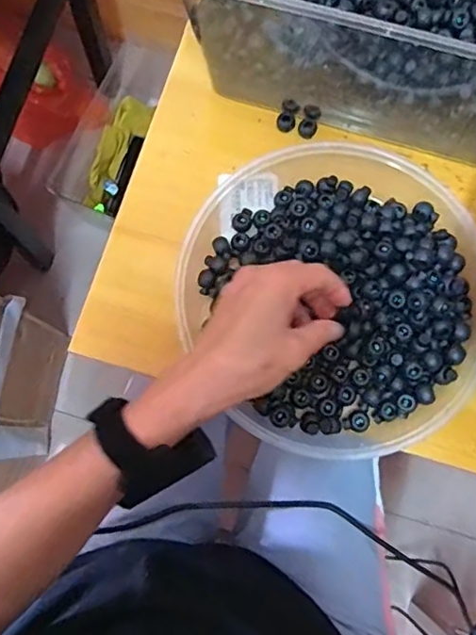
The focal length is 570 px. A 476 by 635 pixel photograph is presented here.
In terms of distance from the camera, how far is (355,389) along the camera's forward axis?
421 millimetres

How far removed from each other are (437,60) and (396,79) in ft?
0.13

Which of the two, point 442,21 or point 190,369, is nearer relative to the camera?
point 190,369

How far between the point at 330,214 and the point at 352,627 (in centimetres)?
33.3

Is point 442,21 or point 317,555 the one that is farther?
point 317,555

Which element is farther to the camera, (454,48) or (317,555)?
(317,555)

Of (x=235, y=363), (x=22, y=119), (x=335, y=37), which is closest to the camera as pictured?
(x=235, y=363)

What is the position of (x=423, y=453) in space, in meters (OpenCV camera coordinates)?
(0.137, 0.100, 0.421)

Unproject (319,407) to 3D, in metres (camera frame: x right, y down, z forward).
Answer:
(0.059, 0.066, 0.418)

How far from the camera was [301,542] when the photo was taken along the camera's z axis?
49.6cm

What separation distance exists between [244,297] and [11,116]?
56.1cm

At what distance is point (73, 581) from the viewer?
41.8 cm

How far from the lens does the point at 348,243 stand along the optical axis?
1.410 ft

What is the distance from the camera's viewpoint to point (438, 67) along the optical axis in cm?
43.0

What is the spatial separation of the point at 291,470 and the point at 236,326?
0.746 ft

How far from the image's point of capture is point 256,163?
42.5 cm

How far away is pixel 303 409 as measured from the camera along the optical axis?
418 mm

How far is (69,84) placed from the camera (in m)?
1.03

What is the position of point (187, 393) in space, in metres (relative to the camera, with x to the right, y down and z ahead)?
(-0.029, 0.043, 0.319)

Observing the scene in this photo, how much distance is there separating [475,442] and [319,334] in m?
0.16

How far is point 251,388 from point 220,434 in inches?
8.88

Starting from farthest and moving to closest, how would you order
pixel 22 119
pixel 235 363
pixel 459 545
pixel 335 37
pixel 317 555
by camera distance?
1. pixel 22 119
2. pixel 459 545
3. pixel 317 555
4. pixel 335 37
5. pixel 235 363

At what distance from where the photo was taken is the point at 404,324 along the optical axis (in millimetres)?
419
